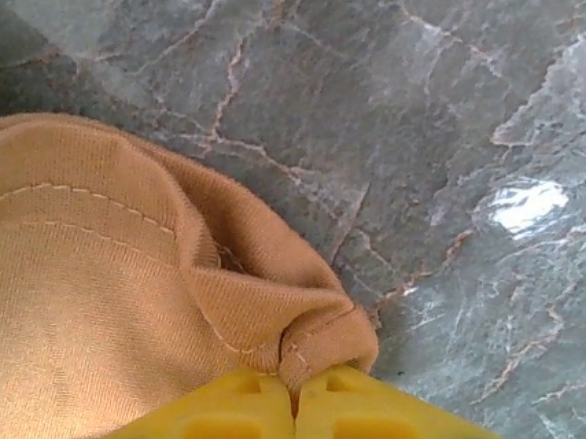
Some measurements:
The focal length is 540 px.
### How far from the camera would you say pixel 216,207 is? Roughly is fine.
Roughly 8 centimetres from the viewpoint.

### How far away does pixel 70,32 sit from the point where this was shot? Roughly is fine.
Roughly 7 centimetres from the viewpoint.

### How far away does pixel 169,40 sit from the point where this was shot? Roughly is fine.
The camera is 7 centimetres from pixel 169,40.

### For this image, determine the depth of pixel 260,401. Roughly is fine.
That's 8 centimetres.

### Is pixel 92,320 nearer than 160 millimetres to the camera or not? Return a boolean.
True

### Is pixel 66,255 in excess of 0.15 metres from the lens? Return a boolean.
False

